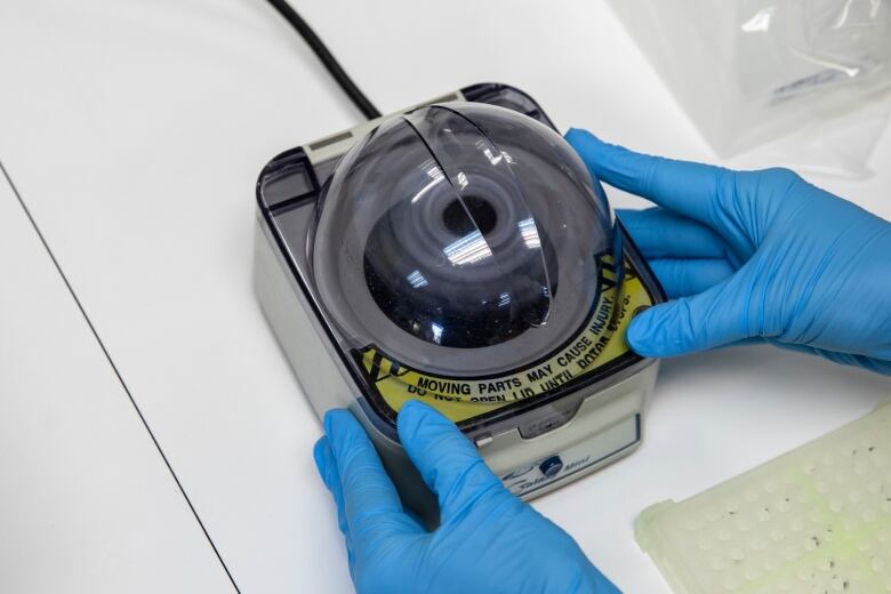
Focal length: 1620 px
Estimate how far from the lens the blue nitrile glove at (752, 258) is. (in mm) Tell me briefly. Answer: 655 millimeters, roughly.
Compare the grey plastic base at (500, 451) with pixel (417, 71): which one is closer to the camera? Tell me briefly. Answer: The closer one is the grey plastic base at (500, 451).
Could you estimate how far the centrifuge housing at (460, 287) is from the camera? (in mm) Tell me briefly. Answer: Roughly 614 millimeters from the viewpoint.
